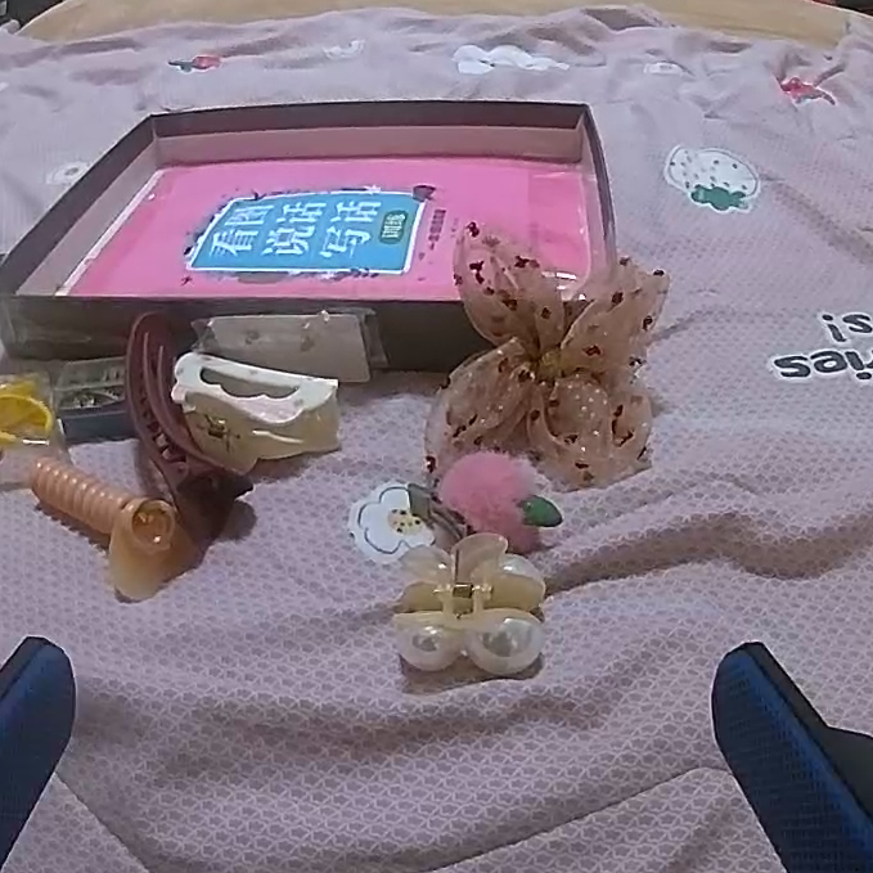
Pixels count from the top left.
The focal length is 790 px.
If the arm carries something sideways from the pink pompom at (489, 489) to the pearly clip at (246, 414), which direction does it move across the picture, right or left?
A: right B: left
B
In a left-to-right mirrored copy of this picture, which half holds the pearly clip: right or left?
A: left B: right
B
